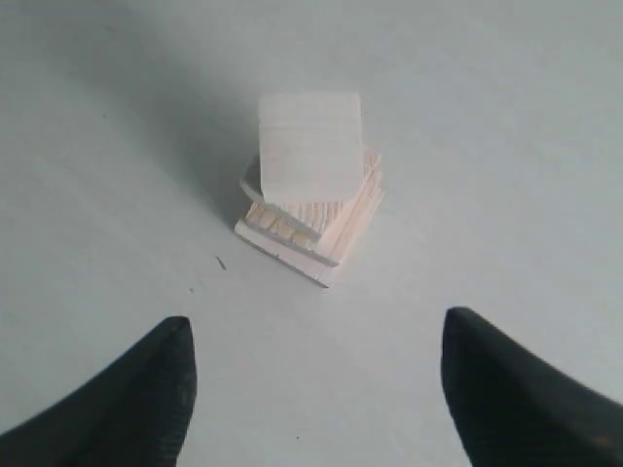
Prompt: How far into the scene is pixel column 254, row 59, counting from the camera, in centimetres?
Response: around 43 centimetres

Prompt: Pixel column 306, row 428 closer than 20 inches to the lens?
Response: yes

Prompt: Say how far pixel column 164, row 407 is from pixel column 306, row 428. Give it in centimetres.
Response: around 31 centimetres

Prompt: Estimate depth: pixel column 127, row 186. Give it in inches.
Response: around 16 inches

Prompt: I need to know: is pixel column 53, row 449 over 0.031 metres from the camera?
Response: yes

